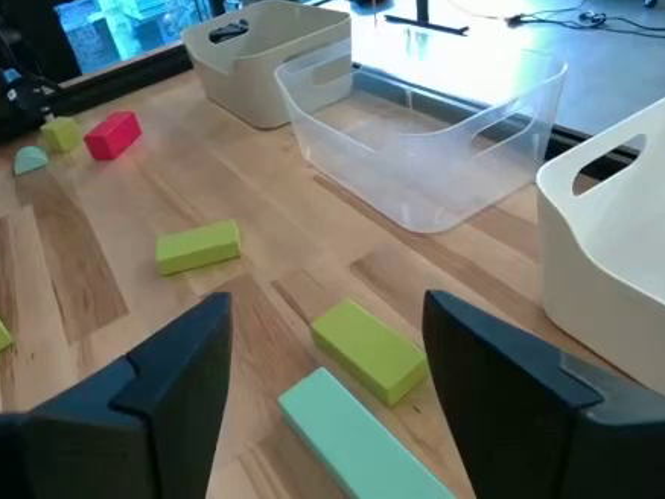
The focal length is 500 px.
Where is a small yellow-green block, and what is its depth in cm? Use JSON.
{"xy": [201, 247], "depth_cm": 35.7}
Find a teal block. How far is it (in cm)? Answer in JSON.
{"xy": [379, 470], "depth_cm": 20.6}
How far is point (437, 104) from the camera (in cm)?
46.7
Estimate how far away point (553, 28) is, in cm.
290.5
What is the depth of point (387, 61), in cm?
55.0
